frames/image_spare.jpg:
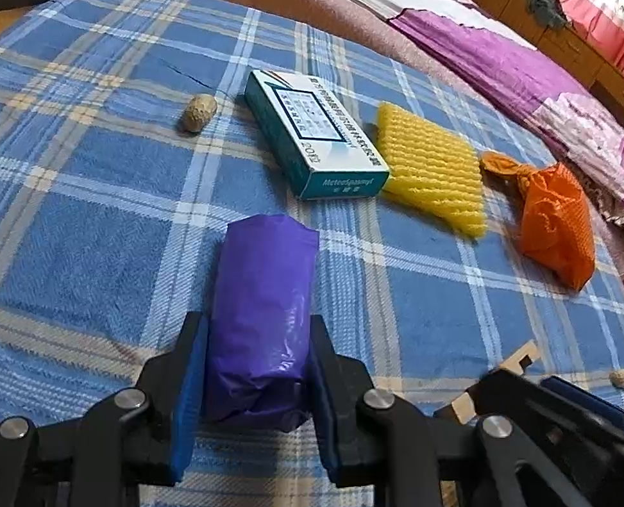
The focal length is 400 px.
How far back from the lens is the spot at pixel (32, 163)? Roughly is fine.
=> 14 cm
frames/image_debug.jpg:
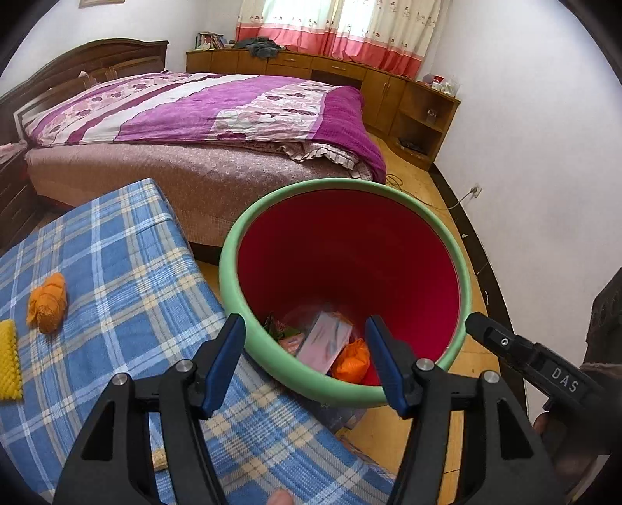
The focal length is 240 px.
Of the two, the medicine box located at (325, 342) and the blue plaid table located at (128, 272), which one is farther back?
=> the medicine box
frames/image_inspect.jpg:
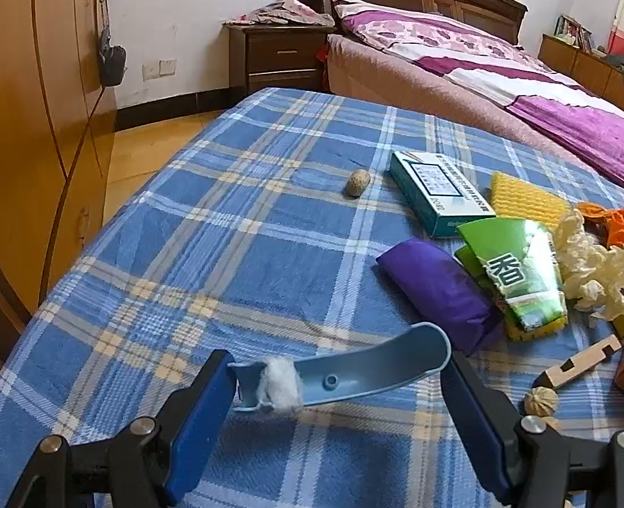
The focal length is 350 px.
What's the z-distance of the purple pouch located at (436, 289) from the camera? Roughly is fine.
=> 16 cm
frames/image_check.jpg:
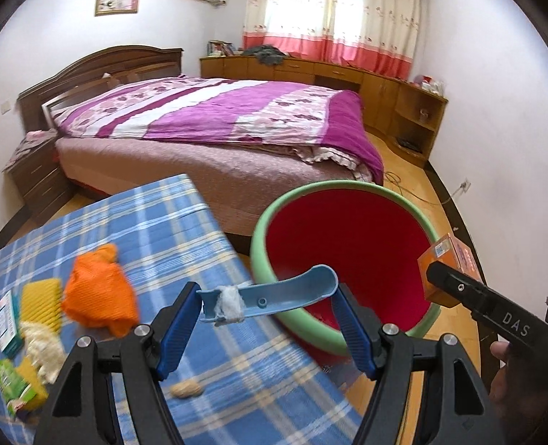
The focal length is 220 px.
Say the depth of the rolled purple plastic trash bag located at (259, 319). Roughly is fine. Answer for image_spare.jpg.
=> 11 cm
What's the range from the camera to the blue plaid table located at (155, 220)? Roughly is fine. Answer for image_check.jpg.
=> 28 cm
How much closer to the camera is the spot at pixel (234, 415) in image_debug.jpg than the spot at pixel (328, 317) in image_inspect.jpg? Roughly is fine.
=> 5 cm
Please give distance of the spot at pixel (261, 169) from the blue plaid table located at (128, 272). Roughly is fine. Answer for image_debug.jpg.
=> 44 cm
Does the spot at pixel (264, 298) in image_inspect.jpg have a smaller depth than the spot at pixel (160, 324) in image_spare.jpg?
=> no
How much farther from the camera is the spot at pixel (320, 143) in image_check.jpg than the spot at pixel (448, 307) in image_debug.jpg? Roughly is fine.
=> 38 cm
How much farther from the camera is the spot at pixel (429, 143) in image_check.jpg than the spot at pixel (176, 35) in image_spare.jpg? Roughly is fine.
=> 150 cm
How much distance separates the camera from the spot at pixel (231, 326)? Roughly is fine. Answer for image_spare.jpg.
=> 11 cm
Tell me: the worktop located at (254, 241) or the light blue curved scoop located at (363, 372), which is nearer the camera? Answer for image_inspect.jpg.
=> the light blue curved scoop
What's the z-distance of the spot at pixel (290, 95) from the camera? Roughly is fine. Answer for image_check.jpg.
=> 120 cm
